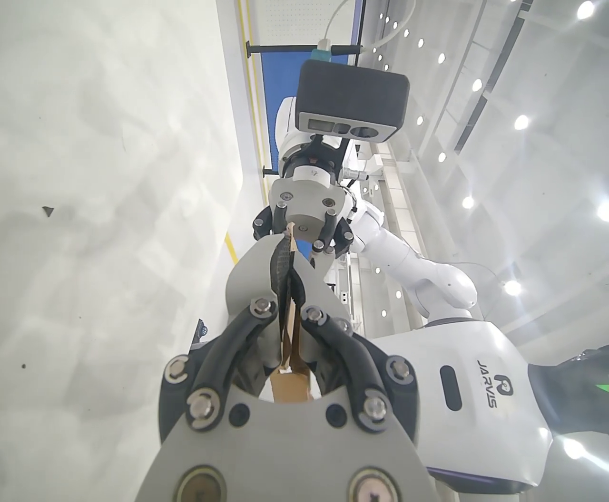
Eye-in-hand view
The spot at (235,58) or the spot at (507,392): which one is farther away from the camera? The spot at (235,58) lies farther out.
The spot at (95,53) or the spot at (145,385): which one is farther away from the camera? The spot at (145,385) lies farther out.
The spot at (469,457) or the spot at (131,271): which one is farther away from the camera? The spot at (469,457) lies farther out.
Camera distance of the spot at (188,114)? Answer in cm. About 32.2 centimetres.
